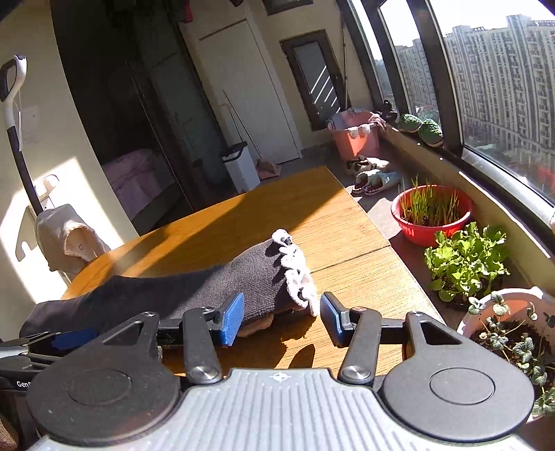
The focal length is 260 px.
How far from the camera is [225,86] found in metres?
2.08

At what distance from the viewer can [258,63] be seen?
1.97m

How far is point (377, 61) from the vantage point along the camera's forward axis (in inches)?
69.20

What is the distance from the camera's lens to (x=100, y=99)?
1.25m

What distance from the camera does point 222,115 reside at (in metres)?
2.22

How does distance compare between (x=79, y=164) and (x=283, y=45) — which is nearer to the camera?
(x=79, y=164)

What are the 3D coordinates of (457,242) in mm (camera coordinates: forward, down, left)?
(688, 23, -563)

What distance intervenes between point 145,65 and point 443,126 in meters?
1.81

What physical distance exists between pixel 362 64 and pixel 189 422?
2556 millimetres

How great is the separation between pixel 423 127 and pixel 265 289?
53.67 inches

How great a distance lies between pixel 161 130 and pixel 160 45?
936mm

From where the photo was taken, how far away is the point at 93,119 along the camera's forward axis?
4.008 feet

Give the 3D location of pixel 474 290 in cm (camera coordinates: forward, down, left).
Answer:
(54.5, 15.1, -52.4)

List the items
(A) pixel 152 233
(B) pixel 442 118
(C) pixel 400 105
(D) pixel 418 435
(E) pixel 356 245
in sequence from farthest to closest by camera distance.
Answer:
(C) pixel 400 105 > (B) pixel 442 118 > (A) pixel 152 233 > (E) pixel 356 245 > (D) pixel 418 435

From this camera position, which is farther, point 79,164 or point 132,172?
point 132,172

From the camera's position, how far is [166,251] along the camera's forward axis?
37.2 cm

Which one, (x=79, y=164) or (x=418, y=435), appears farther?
(x=79, y=164)

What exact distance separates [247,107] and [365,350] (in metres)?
2.46

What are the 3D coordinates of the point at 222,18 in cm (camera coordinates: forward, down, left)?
(170.5, -202.6, 55.6)

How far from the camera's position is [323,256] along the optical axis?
0.23 metres

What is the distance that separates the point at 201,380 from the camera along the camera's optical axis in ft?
0.17

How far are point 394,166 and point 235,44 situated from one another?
1.79m

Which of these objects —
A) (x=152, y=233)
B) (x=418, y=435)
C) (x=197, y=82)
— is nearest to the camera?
(x=418, y=435)
